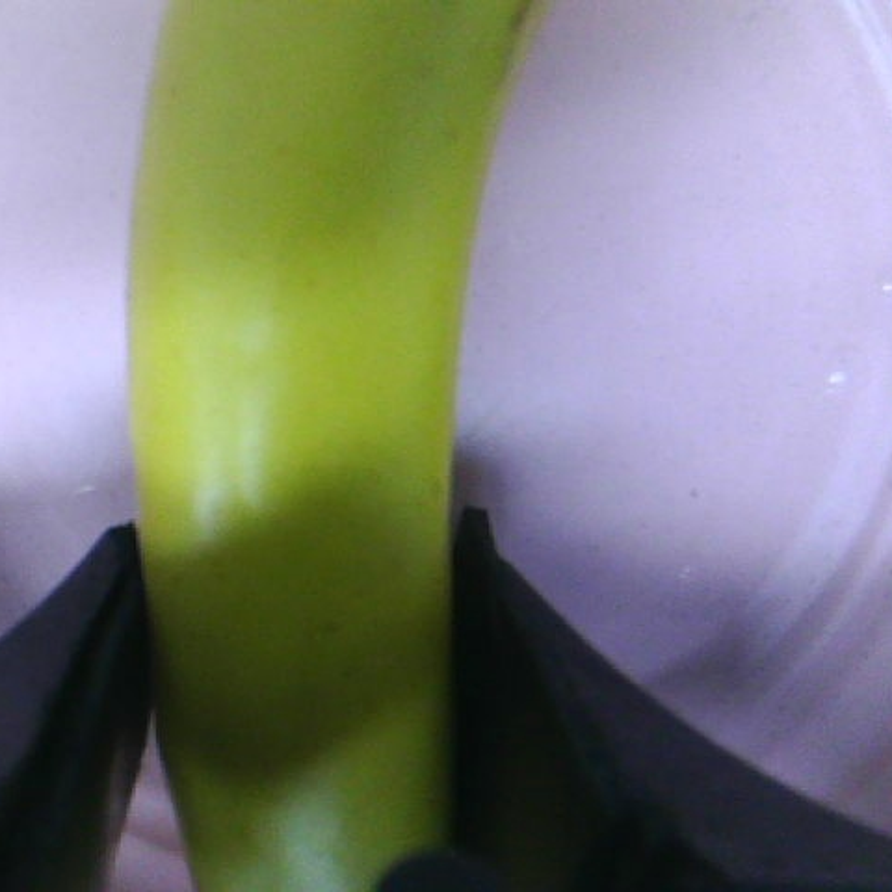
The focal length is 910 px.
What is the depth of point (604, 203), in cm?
12.8
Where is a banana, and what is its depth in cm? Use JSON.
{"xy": [320, 131], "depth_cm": 9.1}
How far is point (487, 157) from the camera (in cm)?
10.2
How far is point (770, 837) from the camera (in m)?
0.064
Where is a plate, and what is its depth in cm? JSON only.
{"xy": [686, 344], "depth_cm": 12.9}
